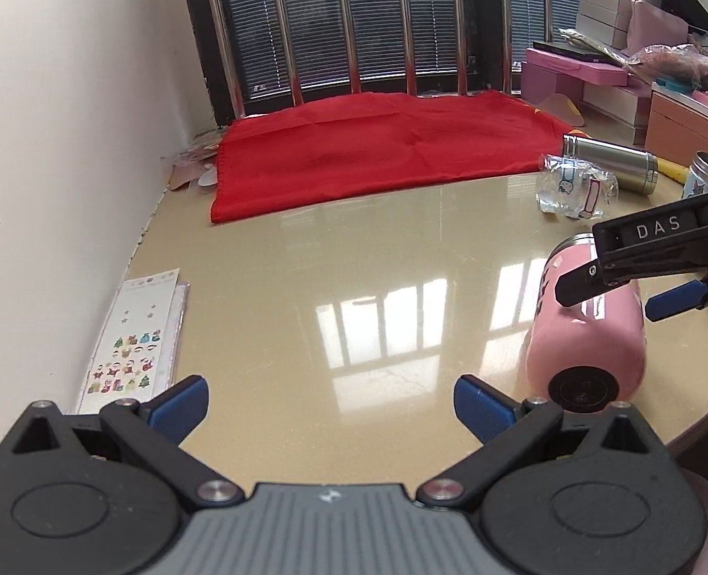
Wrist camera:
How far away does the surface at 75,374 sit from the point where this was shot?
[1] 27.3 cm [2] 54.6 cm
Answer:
1
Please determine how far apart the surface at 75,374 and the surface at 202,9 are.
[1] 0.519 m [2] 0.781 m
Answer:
2
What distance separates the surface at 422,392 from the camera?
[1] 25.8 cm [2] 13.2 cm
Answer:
1
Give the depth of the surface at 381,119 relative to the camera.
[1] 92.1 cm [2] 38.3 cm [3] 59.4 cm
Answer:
3
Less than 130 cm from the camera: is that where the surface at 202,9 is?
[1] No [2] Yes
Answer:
2
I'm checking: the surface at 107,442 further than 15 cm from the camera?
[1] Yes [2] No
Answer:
2
